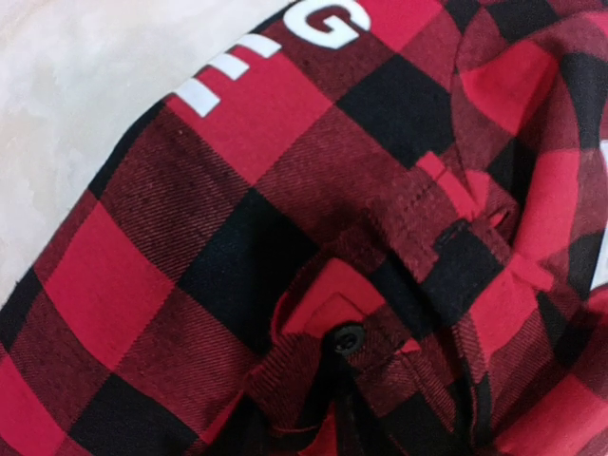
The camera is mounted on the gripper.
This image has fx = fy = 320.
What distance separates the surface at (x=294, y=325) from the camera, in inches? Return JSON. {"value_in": 3.1}
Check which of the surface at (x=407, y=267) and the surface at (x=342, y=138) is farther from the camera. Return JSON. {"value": "surface at (x=342, y=138)"}
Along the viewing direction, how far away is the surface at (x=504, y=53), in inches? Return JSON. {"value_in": 4.0}
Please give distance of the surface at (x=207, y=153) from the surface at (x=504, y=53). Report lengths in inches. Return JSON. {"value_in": 4.8}
